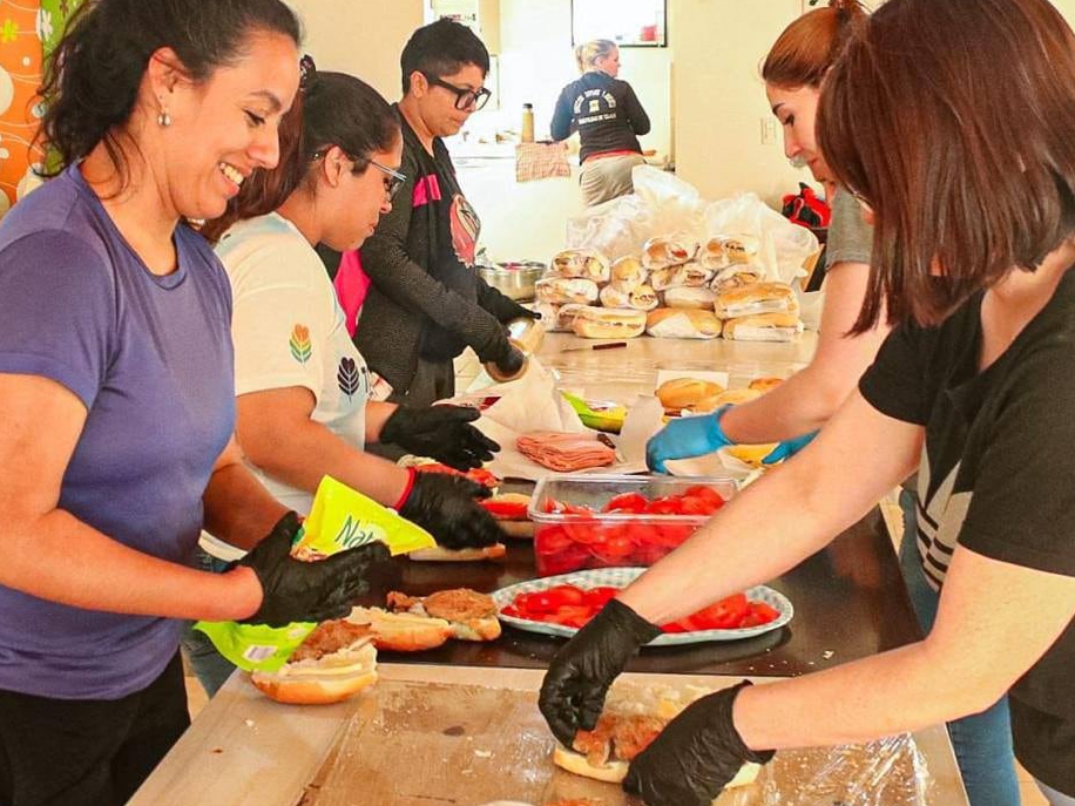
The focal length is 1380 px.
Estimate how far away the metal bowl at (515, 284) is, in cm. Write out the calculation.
Edge pixels: (477, 267), (545, 267)
True span ≈ 26.1 cm
Span in pixels = 545 - 477 = 68 px
Depth = focal length · true span / span in pixels = 1380 · 26.1 / 68 = 529.7 cm
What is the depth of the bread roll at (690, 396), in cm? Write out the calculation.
Edge pixels: (657, 396), (724, 387)
True span ≈ 16.4 cm
Span in pixels = √((724 - 657)² + (396 - 387)²) = 68 px
Depth = focal length · true span / span in pixels = 1380 · 16.4 / 68 = 332.8 cm
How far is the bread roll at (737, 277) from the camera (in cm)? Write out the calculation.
Edge pixels: (709, 285), (763, 270)
True span ≈ 17.8 cm
Span in pixels = √((763 - 709)² + (285 - 270)²) = 56 px
Depth = focal length · true span / span in pixels = 1380 · 17.8 / 56 = 438.6 cm
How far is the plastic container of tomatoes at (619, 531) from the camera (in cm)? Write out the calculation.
Edge pixels: (529, 512), (734, 492)
True span ≈ 29.8 cm
Span in pixels = √((734 - 529)² + (512 - 492)²) = 206 px
Depth = focal length · true span / span in pixels = 1380 · 29.8 / 206 = 199.6 cm
